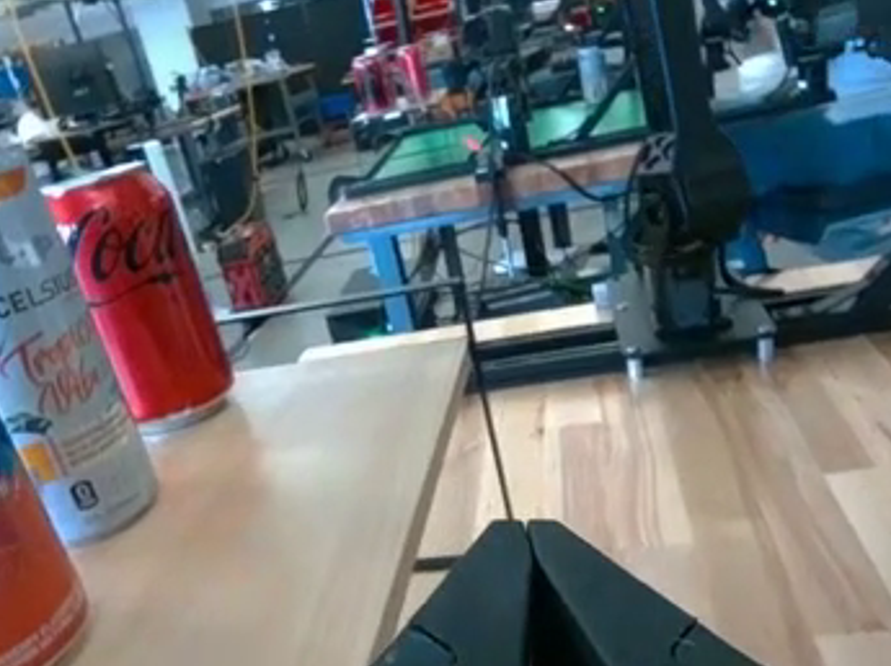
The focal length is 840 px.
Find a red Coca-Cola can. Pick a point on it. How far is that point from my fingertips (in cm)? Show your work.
Where the fingertips would meet: pixel (530, 562), depth ≈ 11.0 cm
Red Coca-Cola can: pixel (112, 205), depth ≈ 37.5 cm
Forward = object depth − fingertip depth = 37.5 − 11.0 = 26.5 cm
Right of the fingertips ≈ -16.3 cm
Down from the fingertips ≈ -11.4 cm
Total distance = √(forward² + right² + down²) = √(26.5² + (-16.3)² + (-11.4)²) = 33.1 cm
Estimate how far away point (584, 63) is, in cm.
224.1
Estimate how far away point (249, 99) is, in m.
5.050
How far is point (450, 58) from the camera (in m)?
1.920
